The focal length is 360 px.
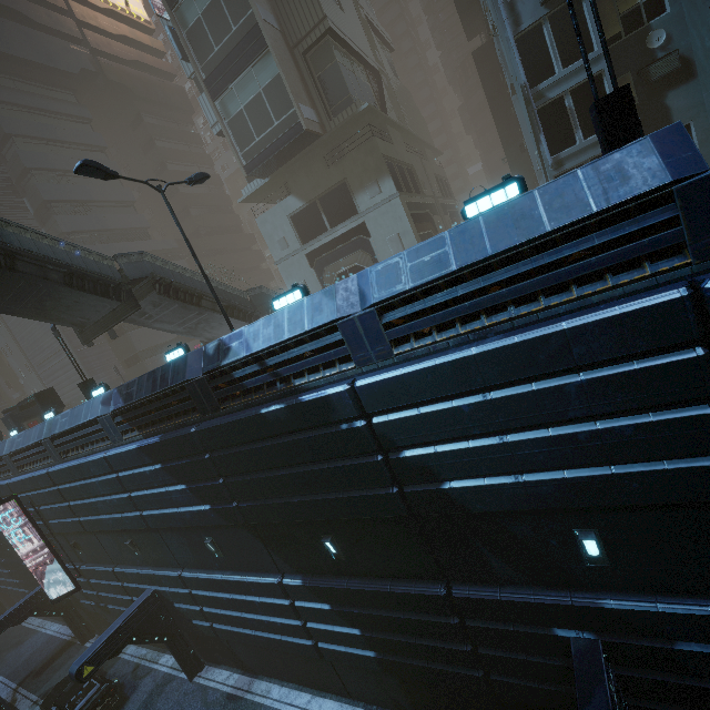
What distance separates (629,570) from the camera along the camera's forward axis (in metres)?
7.04

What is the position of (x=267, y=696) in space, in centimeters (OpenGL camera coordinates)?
(-363, -1423, -1481)

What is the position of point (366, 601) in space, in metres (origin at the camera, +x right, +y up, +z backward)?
(0.34, -7.28, -10.47)

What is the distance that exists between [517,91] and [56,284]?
23069mm

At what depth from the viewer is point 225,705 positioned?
15.2m

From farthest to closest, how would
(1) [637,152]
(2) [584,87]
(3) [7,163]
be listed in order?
(3) [7,163] > (2) [584,87] > (1) [637,152]

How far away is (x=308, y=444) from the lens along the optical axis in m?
9.14

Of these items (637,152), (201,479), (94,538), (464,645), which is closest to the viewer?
(637,152)

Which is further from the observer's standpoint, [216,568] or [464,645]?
[216,568]

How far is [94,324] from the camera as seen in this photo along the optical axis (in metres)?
17.2

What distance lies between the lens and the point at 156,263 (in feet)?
55.4

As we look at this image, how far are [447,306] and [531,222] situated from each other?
6.69ft

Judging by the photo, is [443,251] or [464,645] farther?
[464,645]

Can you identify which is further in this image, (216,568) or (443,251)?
(216,568)

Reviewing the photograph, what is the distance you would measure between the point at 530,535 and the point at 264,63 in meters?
28.9

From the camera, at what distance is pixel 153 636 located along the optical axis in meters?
16.3

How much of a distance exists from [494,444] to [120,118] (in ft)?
195

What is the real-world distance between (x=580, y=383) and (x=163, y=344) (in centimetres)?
4008

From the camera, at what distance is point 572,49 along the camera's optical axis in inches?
584

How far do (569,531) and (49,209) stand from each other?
44884mm

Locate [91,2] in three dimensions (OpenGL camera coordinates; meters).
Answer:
(-30.59, 40.90, -41.22)

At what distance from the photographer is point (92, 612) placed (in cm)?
2288

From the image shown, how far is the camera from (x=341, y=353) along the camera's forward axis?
8.28m
